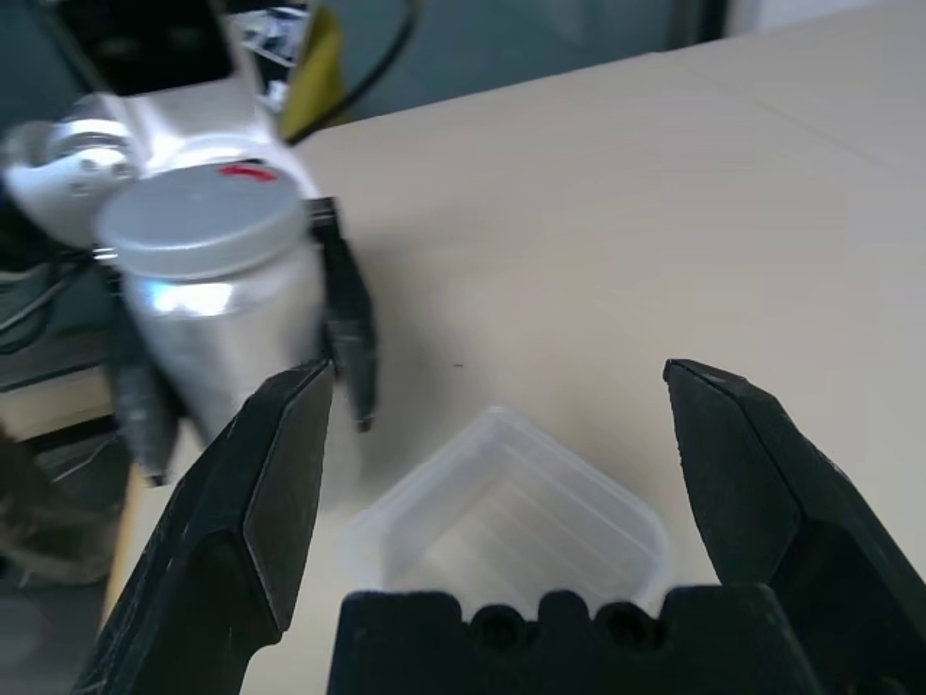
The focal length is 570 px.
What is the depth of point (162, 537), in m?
0.073
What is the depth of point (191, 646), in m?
0.068
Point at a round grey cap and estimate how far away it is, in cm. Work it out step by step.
Pixel: (197, 223)
Edges: (101, 239), (303, 205)
Span in pixels = √((303 - 101)² + (239 - 205)²) = 205 px
Real span ≈ 5.2 cm
Distance from the camera = focal length · real span / span in pixels = 570 · 5.2 / 205 = 14.5 cm
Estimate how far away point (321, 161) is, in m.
0.655
